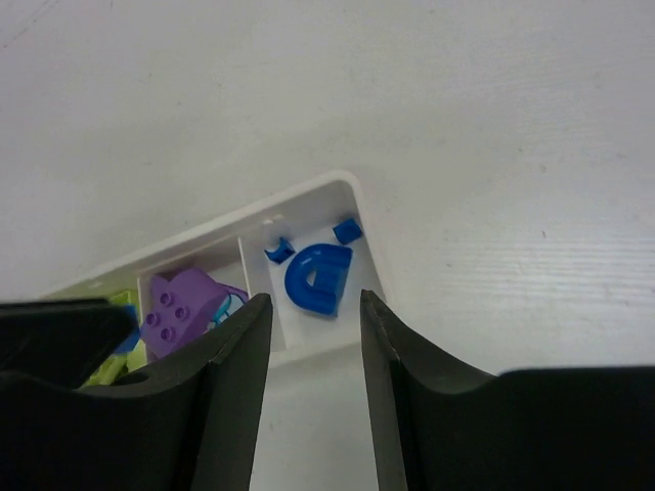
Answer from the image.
Question: If a gripper meant to grasp the rightmost of the tiny blue brick at 346,232 or the purple block at 187,301 in the image slipped onto the other one, which did it end up grasping?
Answer: the purple block

Question: The arm nudges the tiny blue brick at 346,232 directly toward the purple block at 187,301. In which image direction does the tiny blue brick at 346,232 move, left or right?
Answer: left

